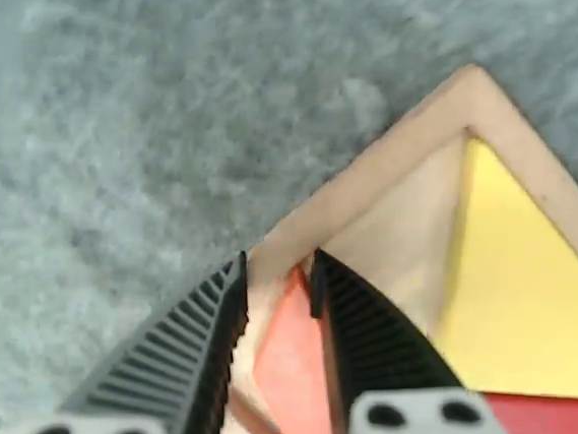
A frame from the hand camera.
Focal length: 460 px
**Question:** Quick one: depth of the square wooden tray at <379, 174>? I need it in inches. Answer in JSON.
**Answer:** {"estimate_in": 4.5}

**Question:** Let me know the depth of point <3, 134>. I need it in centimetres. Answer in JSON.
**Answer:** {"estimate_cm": 12.0}

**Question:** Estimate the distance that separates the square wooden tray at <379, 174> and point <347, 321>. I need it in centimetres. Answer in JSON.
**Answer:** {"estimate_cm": 3.8}

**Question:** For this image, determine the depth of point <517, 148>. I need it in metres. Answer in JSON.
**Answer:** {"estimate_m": 0.109}

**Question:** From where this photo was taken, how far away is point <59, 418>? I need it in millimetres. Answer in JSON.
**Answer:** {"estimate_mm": 72}

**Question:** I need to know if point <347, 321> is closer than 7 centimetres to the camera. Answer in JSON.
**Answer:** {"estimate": false}

